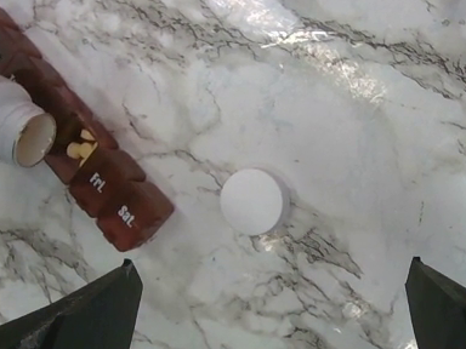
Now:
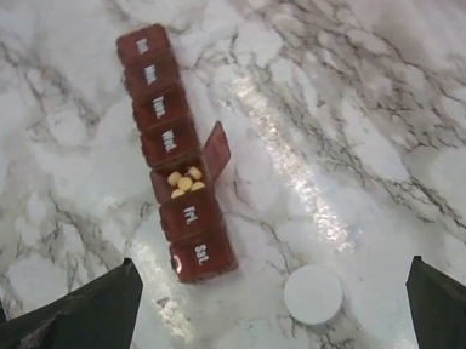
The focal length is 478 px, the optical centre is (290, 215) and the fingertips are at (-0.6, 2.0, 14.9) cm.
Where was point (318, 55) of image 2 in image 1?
out of view
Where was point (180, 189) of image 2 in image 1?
[83, 158]
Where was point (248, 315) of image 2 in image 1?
[206, 250]
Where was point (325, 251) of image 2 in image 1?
[249, 149]
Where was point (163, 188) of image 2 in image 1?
[65, 166]
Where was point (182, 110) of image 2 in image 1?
[40, 77]
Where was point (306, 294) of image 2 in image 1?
[245, 204]
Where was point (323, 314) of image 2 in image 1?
[272, 217]
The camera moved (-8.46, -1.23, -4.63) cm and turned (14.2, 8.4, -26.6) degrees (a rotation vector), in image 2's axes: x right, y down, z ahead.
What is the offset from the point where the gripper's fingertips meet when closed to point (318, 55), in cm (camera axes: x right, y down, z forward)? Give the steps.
Match in image 1: out of view, so can't triangulate
Estimated depth: about 36.6 cm
Right of the camera: about 2.1 cm
Down from the camera: about -12.4 cm
Offset = (right, down, depth) - fingertips = (2.1, -12.4, 36.6) - (-0.6, 2.0, 14.9) = (2.7, -14.4, 21.7) cm
Would closing now pinch that exact spot? no
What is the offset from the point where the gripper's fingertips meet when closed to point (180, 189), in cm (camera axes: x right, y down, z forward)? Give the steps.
Match in image 1: (83, 158)
Lens distortion: small
Without the rotation = (83, 158) rotated by (-14.2, -8.4, 26.6) degrees = (26, 165)
Disparity in x = 26 - 180 = -154 px
Pixels from centre = 26 - 290 = -264 px
Depth = (focal length * move right - pixels from centre * move ahead) / disparity = (478 * (-8.46) - (-264) * (-4.63)) / (-154) = (-4043.88 - 1222.32) / (-154) = -5266.2 / (-154) = 34.2 cm
Right of the camera = (x - centre x) * depth / focal length = (180 - 290) * 34.2 / 478 = -7.9 cm
Down from the camera = (y - centre y) * depth / focal length = (189 - 215) * 34.2 / 478 = -1.9 cm
Offset = (right, down, depth) - fingertips = (-7.9, -1.9, 34.2) - (-0.6, 2.0, 14.9) = (-7.3, -3.9, 19.3) cm
Would closing now pinch that exact spot? no
